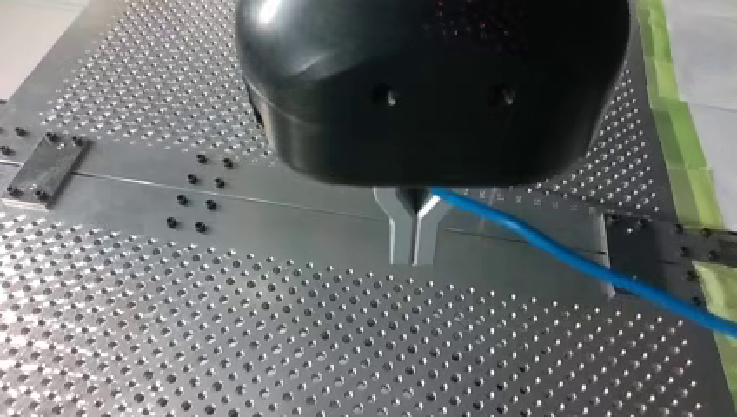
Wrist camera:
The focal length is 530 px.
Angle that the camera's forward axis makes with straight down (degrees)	38
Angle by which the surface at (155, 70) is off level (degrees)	0
